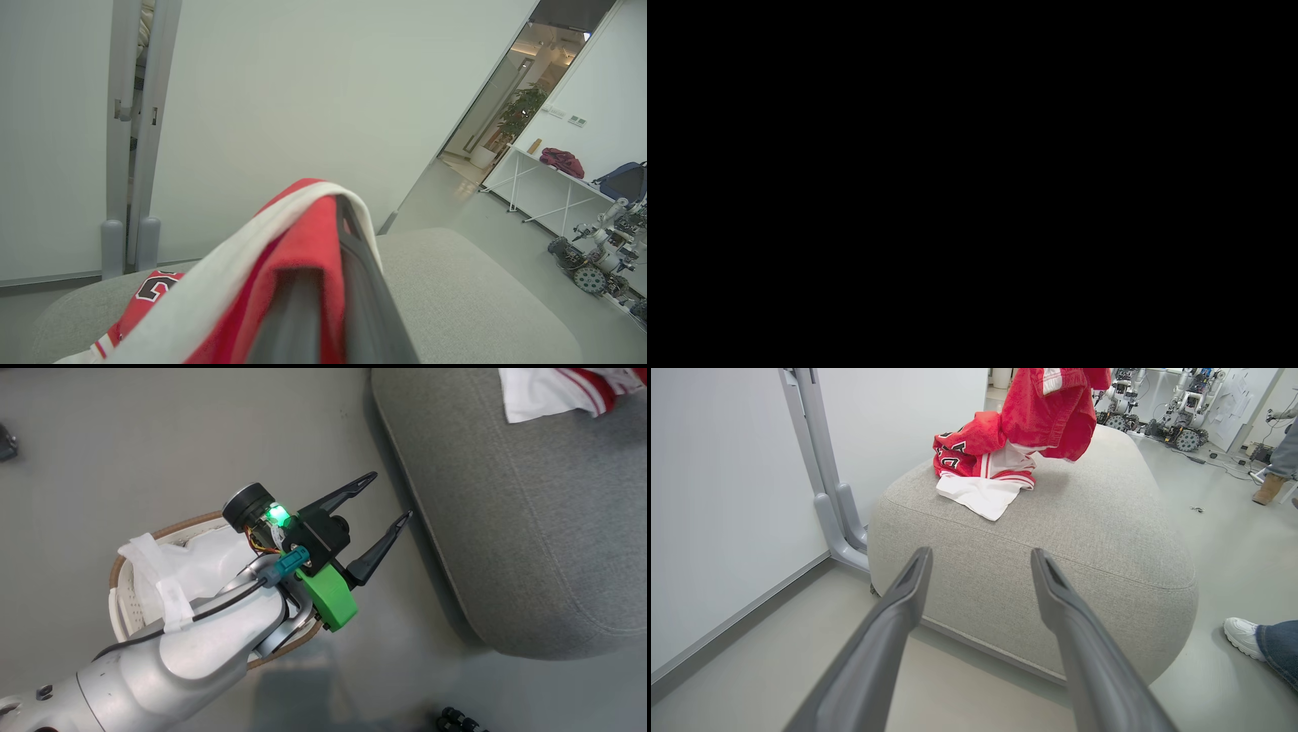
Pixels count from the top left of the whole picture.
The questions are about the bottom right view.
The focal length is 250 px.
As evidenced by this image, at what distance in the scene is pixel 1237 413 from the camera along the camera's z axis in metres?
2.470

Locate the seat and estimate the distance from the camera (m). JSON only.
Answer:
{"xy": [1054, 534], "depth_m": 0.360}

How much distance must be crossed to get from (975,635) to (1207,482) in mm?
2313

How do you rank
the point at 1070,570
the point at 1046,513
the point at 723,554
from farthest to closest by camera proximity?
1. the point at 723,554
2. the point at 1046,513
3. the point at 1070,570

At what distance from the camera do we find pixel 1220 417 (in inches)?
106.30

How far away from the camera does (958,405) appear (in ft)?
3.583

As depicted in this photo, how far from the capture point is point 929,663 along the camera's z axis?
0.525 meters

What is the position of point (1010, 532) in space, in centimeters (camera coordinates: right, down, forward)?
(5.3, -1.4, 36.6)

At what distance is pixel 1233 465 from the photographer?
2334mm

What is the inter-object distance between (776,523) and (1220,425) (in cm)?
413.7

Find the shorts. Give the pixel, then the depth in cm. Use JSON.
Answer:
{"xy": [1054, 408], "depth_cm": 33.9}

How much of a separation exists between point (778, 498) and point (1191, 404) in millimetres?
3896

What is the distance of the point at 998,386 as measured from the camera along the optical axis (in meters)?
4.939

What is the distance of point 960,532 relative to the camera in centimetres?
37.9

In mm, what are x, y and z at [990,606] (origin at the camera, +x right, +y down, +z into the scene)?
(25, 103, 389)

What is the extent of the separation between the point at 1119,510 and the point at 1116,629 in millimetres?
196

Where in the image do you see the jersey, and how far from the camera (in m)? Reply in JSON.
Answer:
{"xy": [964, 452], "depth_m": 0.407}

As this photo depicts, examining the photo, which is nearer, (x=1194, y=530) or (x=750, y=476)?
(x=750, y=476)

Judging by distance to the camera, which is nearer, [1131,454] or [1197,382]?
[1131,454]

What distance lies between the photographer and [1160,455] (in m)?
2.281
